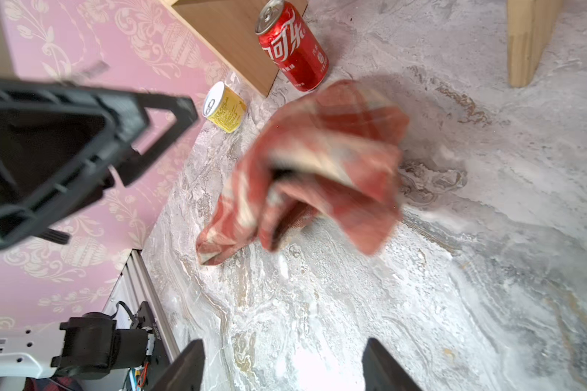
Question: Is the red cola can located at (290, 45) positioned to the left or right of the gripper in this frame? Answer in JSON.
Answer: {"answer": "right"}

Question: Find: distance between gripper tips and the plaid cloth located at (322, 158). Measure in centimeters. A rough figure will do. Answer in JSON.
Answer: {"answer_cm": 12}

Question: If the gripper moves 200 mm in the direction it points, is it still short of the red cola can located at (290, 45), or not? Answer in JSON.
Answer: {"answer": true}

